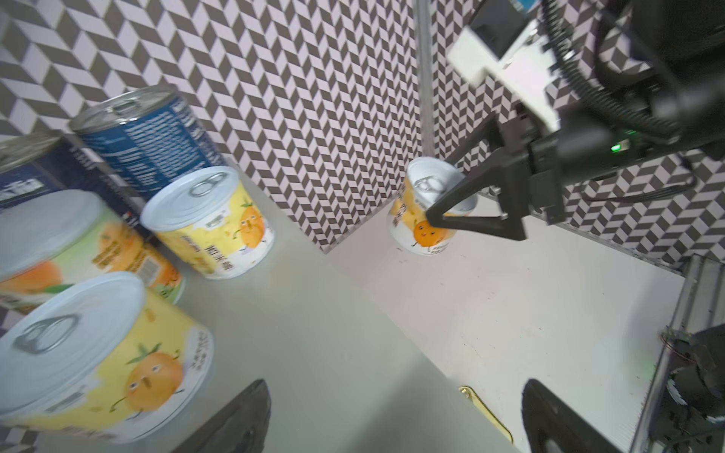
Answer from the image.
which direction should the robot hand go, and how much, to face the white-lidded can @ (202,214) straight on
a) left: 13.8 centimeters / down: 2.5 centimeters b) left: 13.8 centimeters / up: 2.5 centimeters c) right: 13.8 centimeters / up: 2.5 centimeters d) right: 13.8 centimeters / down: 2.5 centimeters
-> b)
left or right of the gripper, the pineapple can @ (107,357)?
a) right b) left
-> b)
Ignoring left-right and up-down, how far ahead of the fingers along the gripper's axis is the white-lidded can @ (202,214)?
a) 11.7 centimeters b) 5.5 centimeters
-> a)
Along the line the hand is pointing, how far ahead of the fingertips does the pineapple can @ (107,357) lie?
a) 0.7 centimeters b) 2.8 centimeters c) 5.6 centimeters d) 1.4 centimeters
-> b)
